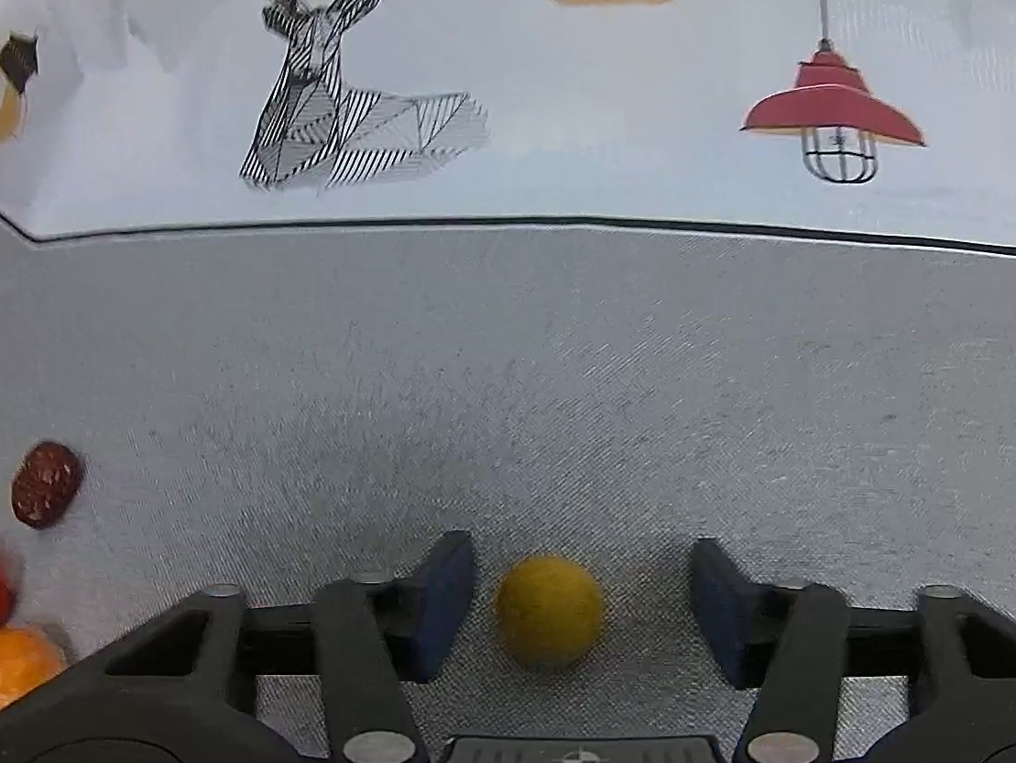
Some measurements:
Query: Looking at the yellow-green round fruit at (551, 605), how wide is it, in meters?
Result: 0.026 m or so.
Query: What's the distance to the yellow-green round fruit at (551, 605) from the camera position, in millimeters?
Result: About 157 mm from the camera.
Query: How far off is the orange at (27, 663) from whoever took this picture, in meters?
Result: Around 0.136 m.
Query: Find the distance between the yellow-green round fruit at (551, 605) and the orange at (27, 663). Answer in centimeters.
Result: ~15.6 cm
